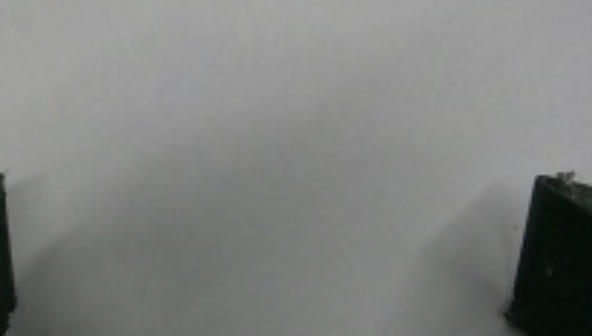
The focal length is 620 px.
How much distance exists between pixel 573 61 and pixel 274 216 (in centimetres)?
7.6

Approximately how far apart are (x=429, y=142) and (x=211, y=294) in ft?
0.177

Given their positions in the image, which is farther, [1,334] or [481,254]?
[481,254]

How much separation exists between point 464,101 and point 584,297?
57 mm

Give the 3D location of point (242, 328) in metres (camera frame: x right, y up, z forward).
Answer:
(-0.009, -0.027, 0.105)

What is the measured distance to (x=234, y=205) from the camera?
0.117 m

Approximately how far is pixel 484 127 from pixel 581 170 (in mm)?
20

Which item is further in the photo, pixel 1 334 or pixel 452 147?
pixel 452 147

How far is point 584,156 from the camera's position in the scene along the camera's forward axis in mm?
133

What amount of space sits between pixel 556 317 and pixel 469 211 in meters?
0.034

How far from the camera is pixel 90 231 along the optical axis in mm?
111

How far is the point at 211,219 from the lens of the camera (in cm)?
11.6

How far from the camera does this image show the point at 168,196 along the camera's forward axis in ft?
0.382

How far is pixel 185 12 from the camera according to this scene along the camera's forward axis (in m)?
0.136

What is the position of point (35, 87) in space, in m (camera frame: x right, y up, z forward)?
(-0.054, 0.017, 0.123)

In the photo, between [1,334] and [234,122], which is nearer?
[1,334]

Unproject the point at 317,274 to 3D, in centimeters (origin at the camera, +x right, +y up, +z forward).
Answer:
(0.3, -1.9, 11.2)

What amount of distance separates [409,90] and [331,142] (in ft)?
0.070

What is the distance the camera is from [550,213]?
0.092 meters

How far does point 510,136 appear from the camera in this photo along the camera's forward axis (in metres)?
0.133

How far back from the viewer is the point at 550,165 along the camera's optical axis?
0.131m
